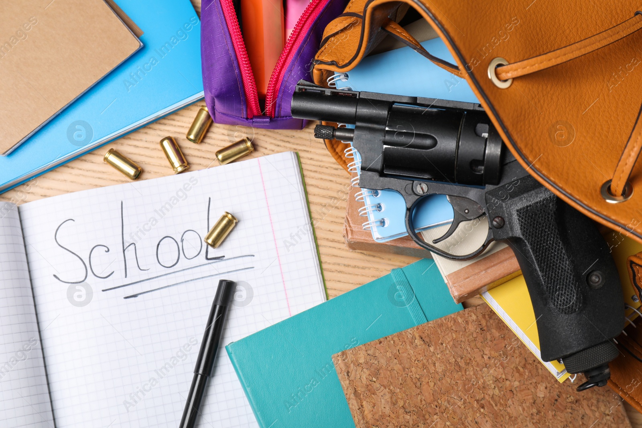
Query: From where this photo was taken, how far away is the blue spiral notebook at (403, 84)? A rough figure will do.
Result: around 14 inches
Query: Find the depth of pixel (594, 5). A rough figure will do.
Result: around 11 inches
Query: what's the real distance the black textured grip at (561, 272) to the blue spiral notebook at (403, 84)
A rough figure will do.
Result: around 5 inches
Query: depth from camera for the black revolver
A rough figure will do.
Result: around 12 inches
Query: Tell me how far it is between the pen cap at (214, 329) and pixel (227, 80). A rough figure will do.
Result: around 6 inches
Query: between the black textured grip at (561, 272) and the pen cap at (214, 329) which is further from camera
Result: the pen cap
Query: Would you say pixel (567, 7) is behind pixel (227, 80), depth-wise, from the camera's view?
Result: no
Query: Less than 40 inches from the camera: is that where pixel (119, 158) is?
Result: yes
